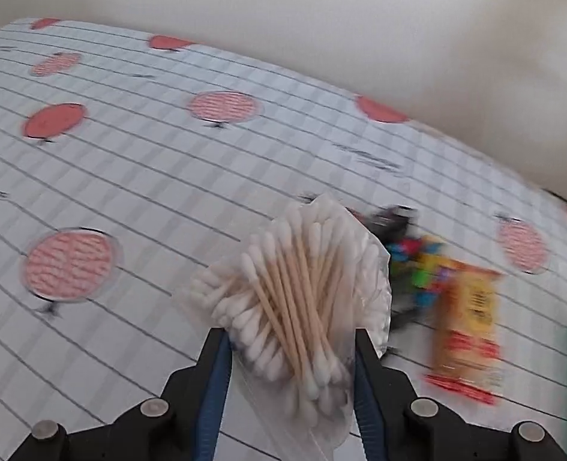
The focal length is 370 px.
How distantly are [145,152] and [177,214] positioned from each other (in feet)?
0.255

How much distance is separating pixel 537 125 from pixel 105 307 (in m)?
0.515

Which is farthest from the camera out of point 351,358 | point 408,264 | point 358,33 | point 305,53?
point 305,53

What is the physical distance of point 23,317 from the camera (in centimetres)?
18.6

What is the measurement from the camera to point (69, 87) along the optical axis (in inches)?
13.72

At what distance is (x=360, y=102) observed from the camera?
399 mm

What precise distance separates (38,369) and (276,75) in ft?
1.252

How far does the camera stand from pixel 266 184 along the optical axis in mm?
292

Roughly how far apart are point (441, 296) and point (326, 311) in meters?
0.147

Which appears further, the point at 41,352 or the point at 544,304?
the point at 544,304

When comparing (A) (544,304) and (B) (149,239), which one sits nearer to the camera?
(B) (149,239)

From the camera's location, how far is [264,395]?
113 mm

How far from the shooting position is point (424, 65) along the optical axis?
0.414 metres

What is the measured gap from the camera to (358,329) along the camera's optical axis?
11.5cm

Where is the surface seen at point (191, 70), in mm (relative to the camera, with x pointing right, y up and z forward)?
(-107, 188, 395)

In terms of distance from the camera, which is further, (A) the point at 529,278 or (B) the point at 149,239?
(A) the point at 529,278

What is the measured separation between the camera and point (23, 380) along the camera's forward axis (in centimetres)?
16.2

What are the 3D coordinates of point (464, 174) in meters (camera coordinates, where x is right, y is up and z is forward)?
(0.189, 0.060, 0.351)

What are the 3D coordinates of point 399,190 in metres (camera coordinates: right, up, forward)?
(0.102, 0.036, 0.315)

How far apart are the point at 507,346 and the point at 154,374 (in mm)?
245

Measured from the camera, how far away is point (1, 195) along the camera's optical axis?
0.241 metres

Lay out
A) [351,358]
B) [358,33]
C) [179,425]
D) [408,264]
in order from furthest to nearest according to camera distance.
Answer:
[358,33]
[408,264]
[351,358]
[179,425]

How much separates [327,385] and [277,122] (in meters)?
0.287
